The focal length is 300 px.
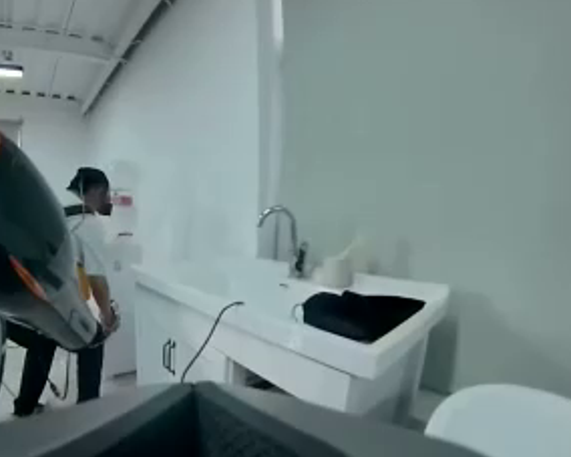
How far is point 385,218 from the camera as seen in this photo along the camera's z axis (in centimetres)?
111.7

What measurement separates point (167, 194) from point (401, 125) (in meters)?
1.51

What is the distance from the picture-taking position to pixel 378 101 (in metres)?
1.13

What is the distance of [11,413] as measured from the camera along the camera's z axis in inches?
38.12

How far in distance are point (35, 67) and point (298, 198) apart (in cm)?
405.1

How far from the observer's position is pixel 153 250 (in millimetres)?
2118

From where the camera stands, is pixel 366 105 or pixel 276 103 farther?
pixel 276 103

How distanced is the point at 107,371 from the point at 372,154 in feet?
6.06

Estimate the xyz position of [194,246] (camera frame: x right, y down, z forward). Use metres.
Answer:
(-0.526, 0.107, 1.715)

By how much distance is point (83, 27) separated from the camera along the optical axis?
7.643ft

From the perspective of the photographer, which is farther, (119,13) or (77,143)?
(77,143)

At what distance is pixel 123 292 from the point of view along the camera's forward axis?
62.53 inches

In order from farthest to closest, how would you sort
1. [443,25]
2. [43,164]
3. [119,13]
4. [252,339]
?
[43,164], [119,13], [443,25], [252,339]

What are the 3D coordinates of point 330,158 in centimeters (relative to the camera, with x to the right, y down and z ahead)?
(19.1, -28.5, 127.1)

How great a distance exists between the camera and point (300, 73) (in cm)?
137.0

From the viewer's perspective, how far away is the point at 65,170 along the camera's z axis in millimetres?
3933

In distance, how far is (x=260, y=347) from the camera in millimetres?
649

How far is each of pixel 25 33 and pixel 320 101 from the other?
3198mm

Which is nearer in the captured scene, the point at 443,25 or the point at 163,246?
the point at 443,25

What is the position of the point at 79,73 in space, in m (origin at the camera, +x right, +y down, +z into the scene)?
(-2.670, -2.195, 3.227)

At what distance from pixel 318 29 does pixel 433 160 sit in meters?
0.80

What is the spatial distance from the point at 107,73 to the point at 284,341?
12.570 feet

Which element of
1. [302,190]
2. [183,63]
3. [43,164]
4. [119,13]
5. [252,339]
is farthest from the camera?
[43,164]
